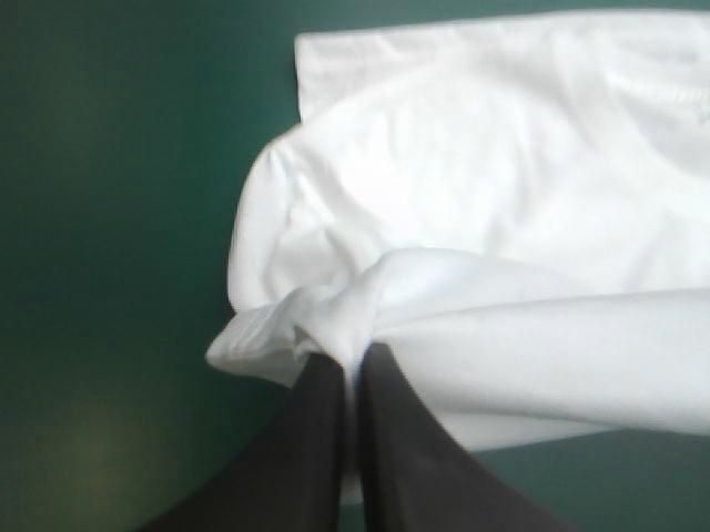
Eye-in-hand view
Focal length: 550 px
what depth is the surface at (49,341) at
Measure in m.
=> 0.275 m
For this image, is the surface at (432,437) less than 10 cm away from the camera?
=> yes
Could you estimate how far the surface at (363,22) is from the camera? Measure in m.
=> 0.303 m
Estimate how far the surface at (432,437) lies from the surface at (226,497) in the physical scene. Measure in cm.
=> 3.1 cm
